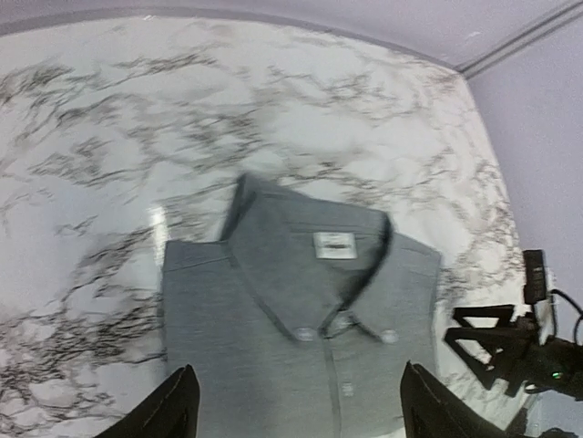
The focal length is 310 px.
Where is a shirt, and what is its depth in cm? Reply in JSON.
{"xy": [298, 315], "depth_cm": 22.5}
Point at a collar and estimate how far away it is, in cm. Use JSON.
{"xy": [290, 282], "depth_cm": 23.0}
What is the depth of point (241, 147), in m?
0.27
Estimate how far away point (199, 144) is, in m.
0.25
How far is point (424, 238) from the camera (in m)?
0.36
